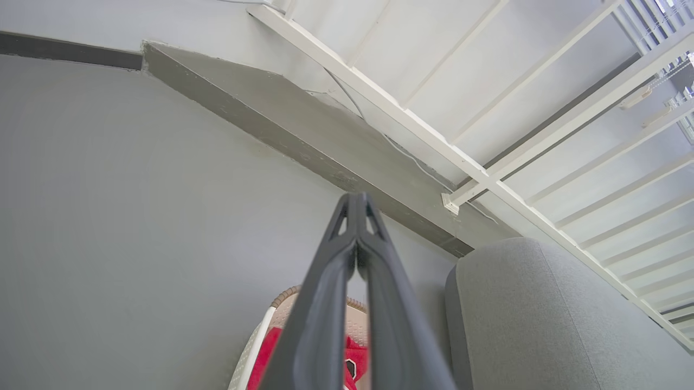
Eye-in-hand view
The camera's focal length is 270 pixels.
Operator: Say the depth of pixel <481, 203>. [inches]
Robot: 45.2
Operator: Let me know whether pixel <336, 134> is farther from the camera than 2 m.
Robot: No
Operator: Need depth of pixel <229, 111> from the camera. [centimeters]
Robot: 66.9
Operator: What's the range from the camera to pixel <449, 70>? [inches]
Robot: 31.0
